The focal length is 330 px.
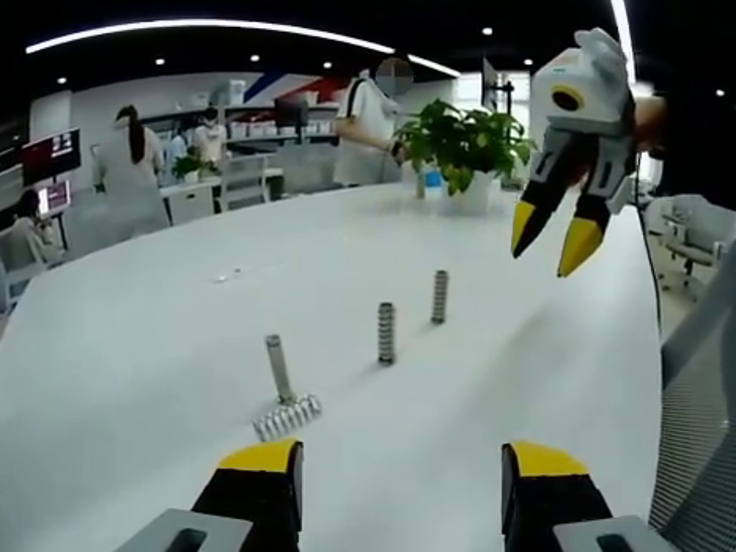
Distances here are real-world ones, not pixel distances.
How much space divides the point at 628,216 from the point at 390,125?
1.255m

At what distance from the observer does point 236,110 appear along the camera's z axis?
4.772 metres

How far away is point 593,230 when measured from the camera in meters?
0.200

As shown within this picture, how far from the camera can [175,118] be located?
4191 mm

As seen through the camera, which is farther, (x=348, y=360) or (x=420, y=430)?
(x=348, y=360)

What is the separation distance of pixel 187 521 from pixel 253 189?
127.91 inches

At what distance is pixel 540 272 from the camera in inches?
18.86

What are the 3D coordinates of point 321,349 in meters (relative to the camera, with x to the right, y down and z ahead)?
(-0.046, 0.071, 0.314)

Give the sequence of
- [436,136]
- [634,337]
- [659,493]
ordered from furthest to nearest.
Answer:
[436,136] → [634,337] → [659,493]

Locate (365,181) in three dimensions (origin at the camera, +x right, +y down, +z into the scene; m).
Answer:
(-0.020, -0.501, 1.725)

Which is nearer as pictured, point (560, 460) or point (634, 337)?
point (560, 460)

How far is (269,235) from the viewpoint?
0.734 meters

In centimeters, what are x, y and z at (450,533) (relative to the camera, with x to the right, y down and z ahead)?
(4.0, 14.0, 13.6)

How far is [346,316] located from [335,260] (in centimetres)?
20.0

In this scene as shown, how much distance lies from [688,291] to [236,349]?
363.1 cm

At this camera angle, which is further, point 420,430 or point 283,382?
point 283,382

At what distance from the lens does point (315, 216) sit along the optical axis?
911 millimetres

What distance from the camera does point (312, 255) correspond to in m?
0.579

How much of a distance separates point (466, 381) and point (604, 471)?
0.138 meters

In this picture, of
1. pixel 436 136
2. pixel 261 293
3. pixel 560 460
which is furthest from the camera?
pixel 436 136

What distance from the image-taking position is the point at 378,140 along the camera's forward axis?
1567mm

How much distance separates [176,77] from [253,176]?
10.896 ft

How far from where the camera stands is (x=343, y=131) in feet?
5.192
